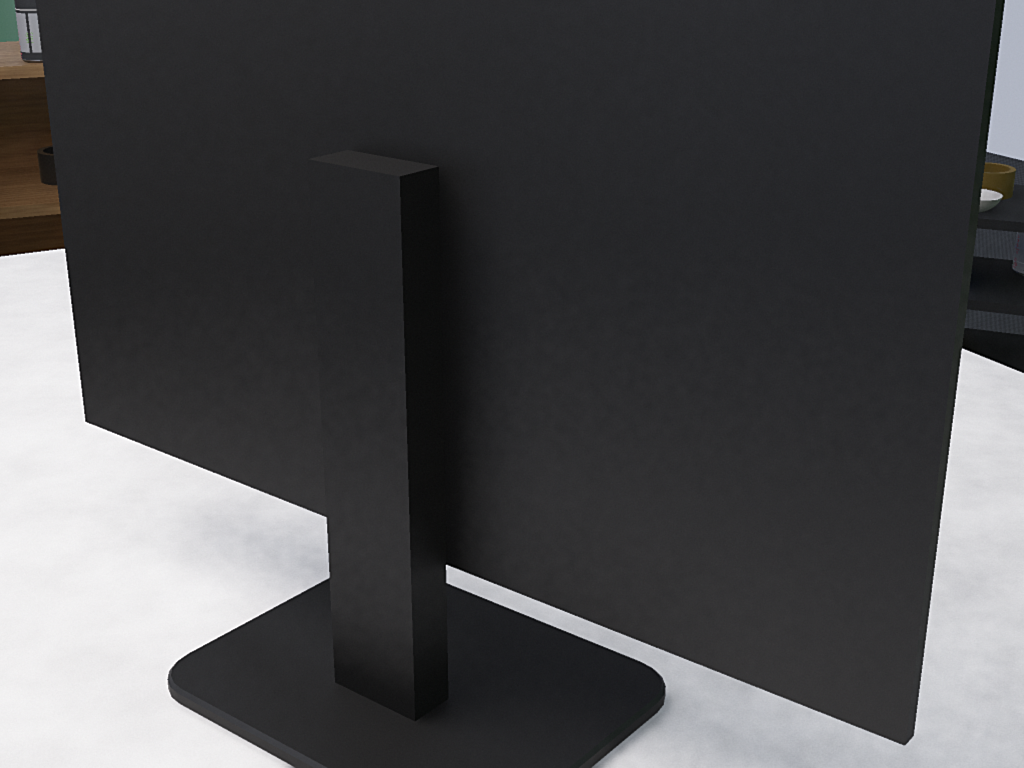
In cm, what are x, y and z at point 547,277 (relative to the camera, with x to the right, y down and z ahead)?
(1.5, -4.5, 58.7)

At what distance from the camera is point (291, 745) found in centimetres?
66.6

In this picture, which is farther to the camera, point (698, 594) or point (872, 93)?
point (698, 594)

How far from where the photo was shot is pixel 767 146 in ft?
1.659

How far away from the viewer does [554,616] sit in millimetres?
797

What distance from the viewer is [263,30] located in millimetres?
651

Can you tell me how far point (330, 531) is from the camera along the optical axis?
26.91 inches

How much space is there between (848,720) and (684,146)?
0.770ft

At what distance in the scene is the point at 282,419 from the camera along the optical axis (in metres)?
0.725

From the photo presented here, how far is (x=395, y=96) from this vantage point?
2.007ft

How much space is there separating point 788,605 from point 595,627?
24.2 centimetres

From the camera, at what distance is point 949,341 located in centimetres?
48.3

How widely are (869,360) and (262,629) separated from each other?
39.7 cm

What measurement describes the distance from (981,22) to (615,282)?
177 millimetres

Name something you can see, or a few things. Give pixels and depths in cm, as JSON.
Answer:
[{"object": "monitor", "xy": [537, 340], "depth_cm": 60.0}]

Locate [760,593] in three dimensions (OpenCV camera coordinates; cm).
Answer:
(10.0, 8.4, 56.5)

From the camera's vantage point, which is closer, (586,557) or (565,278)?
(565,278)

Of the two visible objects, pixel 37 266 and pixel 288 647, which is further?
pixel 37 266
